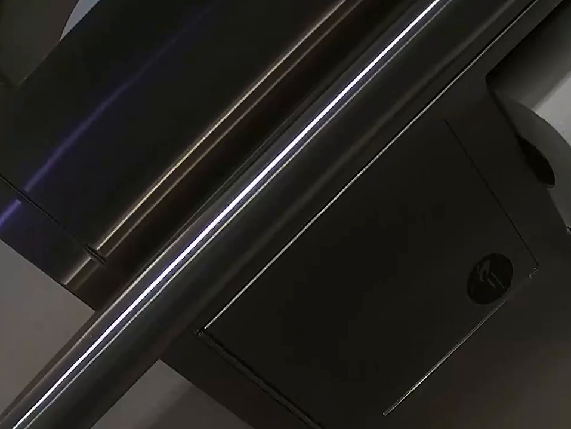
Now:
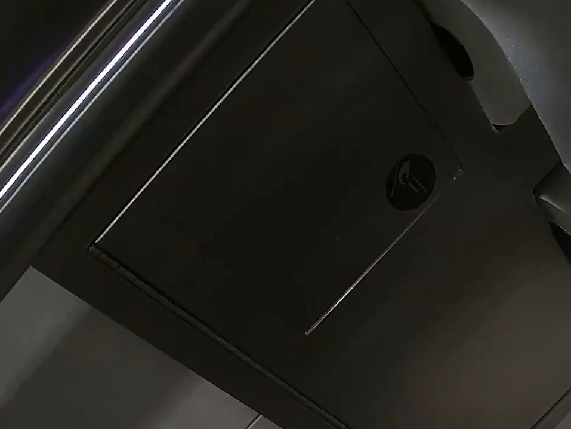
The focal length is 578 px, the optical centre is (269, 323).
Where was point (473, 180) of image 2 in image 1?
[547, 276]
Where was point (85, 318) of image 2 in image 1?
[185, 396]
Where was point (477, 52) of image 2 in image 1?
[558, 163]
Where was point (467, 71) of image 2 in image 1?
[548, 180]
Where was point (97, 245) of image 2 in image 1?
[206, 331]
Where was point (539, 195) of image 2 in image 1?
out of view
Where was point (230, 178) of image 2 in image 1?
[328, 273]
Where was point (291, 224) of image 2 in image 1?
[378, 315]
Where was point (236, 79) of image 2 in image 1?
[341, 187]
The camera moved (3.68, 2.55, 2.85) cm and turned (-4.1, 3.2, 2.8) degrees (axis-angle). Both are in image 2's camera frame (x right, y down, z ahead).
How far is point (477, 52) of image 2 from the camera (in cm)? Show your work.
Match in image 1: (558, 163)
Lens distortion: too large to triangulate
Depth ≈ 31.7 cm
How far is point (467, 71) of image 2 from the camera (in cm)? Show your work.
Match in image 1: (548, 180)
Lens distortion: too large to triangulate
Depth ≈ 34.9 cm
